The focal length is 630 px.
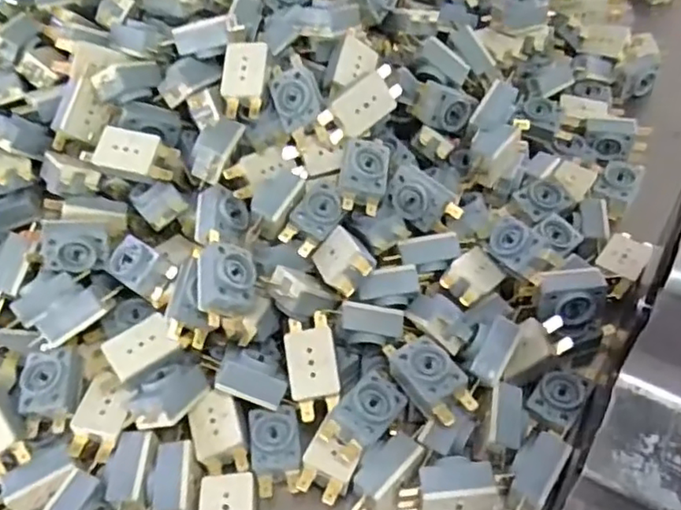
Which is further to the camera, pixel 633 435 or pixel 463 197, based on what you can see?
pixel 463 197

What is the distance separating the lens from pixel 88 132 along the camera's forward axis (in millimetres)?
408

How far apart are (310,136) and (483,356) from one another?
0.574ft

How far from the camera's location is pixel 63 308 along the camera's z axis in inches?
14.00

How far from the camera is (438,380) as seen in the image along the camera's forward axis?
0.330m

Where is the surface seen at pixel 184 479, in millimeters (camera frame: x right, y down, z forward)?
(-80, 114, 321)

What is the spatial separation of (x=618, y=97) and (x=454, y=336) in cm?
32.6

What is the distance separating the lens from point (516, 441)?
329 mm

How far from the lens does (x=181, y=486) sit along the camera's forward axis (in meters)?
0.318

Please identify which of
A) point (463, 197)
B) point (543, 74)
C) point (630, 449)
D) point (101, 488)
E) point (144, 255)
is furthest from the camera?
point (543, 74)

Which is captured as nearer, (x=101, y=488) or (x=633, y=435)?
(x=633, y=435)

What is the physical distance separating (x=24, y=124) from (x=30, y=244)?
0.080 m

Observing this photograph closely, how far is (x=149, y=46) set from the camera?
0.426m

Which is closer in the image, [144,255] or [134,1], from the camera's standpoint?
[144,255]

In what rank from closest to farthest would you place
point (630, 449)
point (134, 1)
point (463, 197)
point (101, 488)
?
point (630, 449) → point (101, 488) → point (463, 197) → point (134, 1)

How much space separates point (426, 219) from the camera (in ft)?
1.294

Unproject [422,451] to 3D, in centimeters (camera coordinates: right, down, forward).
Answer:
(4.2, 10.2, 32.6)

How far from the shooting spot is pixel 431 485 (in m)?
0.312

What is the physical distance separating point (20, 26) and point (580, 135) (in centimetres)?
42.6

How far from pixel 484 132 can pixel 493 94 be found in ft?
0.099

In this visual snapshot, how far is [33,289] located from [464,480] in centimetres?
27.0

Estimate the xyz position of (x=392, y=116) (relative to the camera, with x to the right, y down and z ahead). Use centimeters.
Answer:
(3.7, -9.8, 44.8)

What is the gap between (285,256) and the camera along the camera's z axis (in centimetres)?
38.0
